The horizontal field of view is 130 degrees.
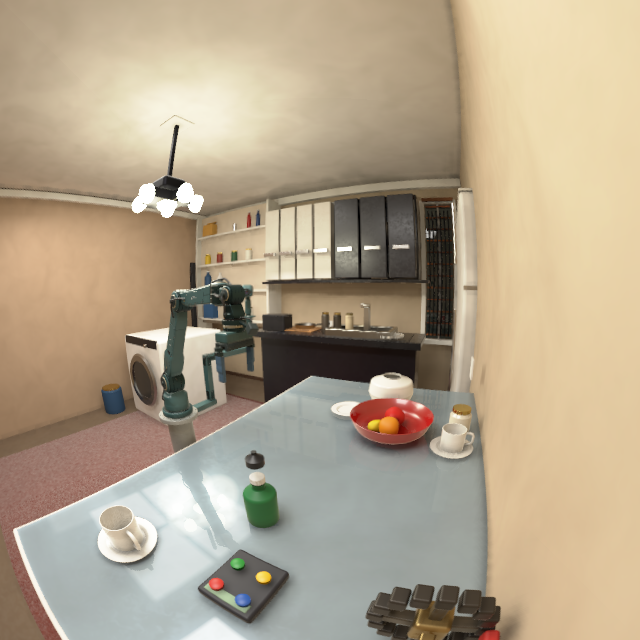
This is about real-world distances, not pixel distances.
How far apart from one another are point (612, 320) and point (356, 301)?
10.710 feet

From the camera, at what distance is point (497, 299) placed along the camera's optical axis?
93.9 centimetres

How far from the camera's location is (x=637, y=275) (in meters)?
0.14

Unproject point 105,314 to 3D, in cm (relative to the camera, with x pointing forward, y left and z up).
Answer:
(287.3, 272.0, 7.0)

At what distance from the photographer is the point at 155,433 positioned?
7.859 feet

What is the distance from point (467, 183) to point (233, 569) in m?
2.57

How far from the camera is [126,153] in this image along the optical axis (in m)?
1.79

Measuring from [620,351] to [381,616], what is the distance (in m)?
0.47

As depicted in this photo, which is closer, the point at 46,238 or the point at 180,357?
the point at 180,357

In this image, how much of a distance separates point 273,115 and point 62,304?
3021 millimetres

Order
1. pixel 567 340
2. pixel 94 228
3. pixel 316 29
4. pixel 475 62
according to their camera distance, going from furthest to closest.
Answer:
pixel 94 228 → pixel 316 29 → pixel 475 62 → pixel 567 340

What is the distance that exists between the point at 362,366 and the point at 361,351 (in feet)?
0.49

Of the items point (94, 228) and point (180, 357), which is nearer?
point (180, 357)

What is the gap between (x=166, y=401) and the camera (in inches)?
39.75

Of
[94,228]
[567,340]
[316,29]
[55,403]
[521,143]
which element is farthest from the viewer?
[94,228]

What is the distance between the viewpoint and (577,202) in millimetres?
250

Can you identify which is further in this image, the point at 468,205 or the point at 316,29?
the point at 468,205

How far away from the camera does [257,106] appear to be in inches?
59.53

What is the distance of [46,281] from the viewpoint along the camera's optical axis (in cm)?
210.1

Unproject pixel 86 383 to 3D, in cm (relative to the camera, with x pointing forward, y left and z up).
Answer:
(260.5, 289.0, -78.6)

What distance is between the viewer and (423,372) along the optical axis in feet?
10.39

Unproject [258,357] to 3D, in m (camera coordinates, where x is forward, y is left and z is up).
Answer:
(4.216, 0.936, -0.571)

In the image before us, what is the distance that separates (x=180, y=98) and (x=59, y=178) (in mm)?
1869
